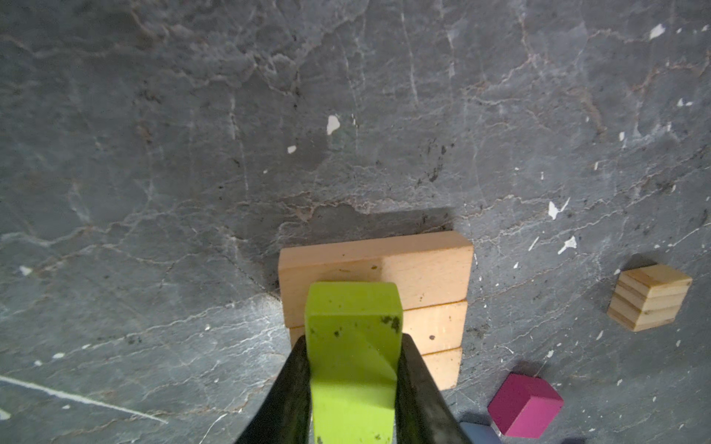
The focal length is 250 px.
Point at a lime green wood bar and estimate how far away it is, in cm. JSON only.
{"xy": [354, 312], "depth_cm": 7.4}
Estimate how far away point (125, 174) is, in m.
0.080
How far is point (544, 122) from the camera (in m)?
0.104
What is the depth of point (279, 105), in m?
0.082
